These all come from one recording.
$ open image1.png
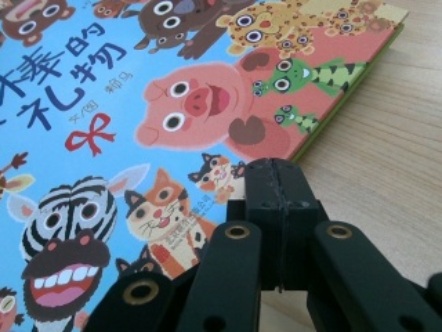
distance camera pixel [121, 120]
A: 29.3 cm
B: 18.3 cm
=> B: 18.3 cm
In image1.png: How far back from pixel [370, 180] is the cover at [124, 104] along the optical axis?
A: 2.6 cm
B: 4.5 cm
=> B: 4.5 cm
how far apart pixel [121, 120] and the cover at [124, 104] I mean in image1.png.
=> 1.2 cm
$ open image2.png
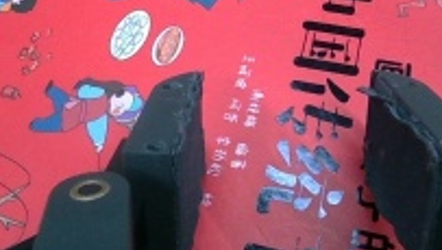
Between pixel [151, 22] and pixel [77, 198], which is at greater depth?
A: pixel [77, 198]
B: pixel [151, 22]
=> B: pixel [151, 22]
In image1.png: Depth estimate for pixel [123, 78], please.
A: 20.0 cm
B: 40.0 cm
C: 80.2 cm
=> A: 20.0 cm
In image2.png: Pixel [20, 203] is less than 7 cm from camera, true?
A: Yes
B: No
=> B: No
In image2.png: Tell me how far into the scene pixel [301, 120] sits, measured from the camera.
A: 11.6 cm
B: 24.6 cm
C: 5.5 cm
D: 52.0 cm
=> A: 11.6 cm
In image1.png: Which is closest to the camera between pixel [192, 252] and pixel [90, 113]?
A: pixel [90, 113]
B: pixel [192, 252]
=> B: pixel [192, 252]
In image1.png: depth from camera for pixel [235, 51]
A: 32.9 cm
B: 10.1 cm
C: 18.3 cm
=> C: 18.3 cm
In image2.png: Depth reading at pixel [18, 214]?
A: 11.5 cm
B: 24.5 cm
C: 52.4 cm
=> A: 11.5 cm
